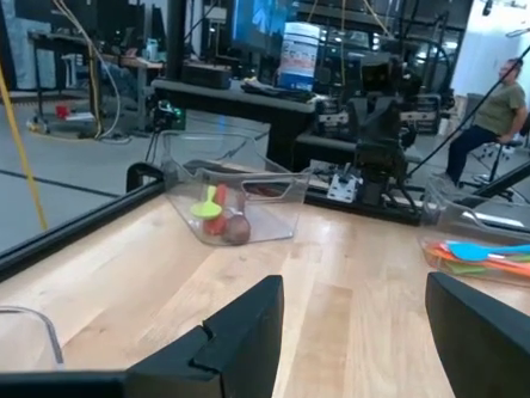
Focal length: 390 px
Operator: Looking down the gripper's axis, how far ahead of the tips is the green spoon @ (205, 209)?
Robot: 0.384 metres
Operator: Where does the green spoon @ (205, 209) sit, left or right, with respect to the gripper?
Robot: left
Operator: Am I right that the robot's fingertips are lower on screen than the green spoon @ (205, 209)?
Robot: yes
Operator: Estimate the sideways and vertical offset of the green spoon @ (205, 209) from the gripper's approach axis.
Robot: left 0.156 metres, then down 0.106 metres
